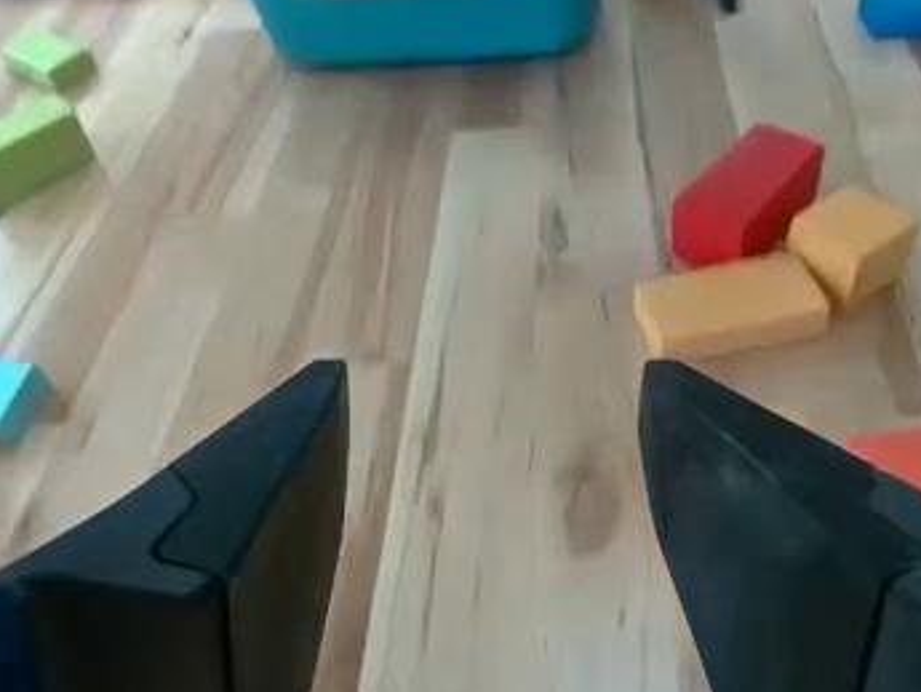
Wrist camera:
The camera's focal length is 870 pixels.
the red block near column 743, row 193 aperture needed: 4 centimetres.
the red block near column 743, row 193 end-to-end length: 7 centimetres.
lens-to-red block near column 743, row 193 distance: 32 centimetres.
